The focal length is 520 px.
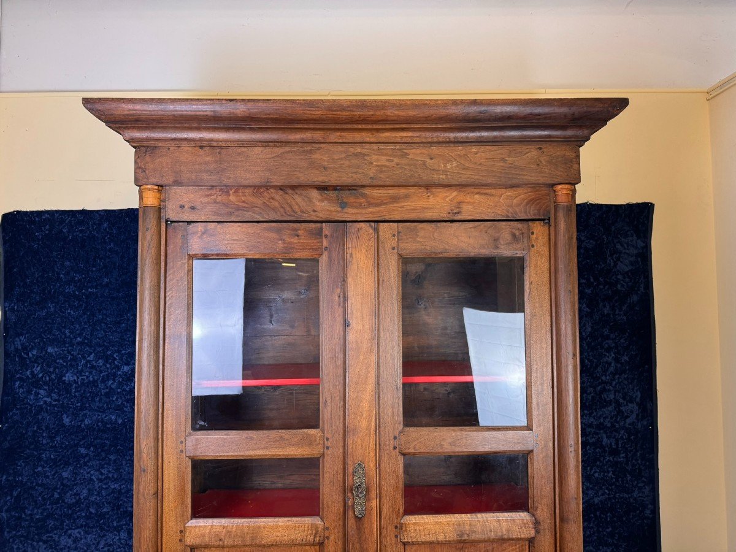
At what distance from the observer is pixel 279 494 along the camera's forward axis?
142cm

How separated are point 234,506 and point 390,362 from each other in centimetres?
58

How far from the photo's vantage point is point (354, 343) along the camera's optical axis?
1409 millimetres

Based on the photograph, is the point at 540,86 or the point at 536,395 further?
the point at 540,86

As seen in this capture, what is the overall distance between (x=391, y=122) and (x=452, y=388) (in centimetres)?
75

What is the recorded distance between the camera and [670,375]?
1.97 m

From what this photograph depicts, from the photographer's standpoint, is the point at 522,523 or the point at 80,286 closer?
the point at 522,523

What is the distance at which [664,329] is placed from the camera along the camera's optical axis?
1.98m

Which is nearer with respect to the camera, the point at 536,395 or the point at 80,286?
the point at 536,395

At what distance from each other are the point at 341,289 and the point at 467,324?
365 millimetres

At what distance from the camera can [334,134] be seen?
4.65 ft

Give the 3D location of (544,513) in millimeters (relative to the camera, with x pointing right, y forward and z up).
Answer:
(476, 1401, -642)

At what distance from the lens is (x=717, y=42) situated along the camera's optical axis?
206 centimetres

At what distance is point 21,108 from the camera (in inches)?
80.3

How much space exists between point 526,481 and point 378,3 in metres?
1.81

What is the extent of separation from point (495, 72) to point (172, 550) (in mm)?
1972

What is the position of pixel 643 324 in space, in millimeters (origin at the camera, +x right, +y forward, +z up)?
(1043, 1964, -182)

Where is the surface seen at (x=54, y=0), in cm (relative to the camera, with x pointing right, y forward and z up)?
(-125, 207, 110)

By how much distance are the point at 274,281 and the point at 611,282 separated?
1297 mm

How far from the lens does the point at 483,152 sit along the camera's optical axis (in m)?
1.44

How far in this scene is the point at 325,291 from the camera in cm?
143
